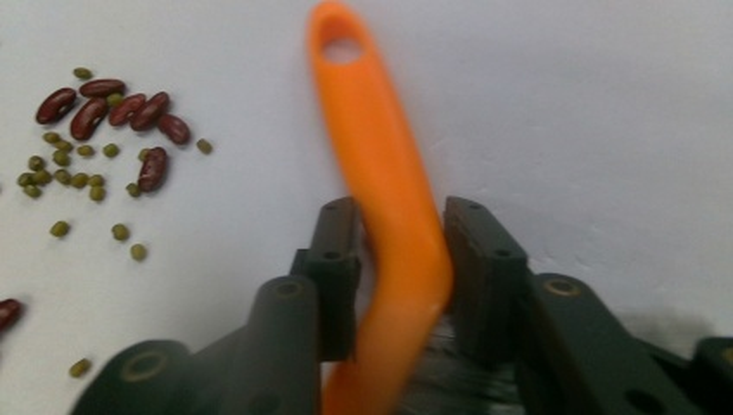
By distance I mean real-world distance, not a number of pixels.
Let me check the distance from pixel [68, 76] to pixel [446, 275]. -> Just about 16.0 cm.
What is the distance between the camera and pixel [353, 234]? -> Depth: 7.9 cm.
For this image, determine the depth of pixel [327, 192]. -> Estimated at 11.8 cm.
Of pixel [600, 66] and pixel [121, 367], which is a longer way from the camera? -> Pixel [600, 66] is the more distant one.
How far off is pixel [446, 275] from whoever took this picture? -> 8.3 cm from the camera.
From the camera, how far is pixel [68, 76]? -> Maybe 14.4 cm.
What's the depth to pixel [678, 230]? -> About 10.6 cm from the camera.
Calculate the distance from pixel [353, 234] to pixel [121, 367]. -> Around 4.5 cm, point to point.
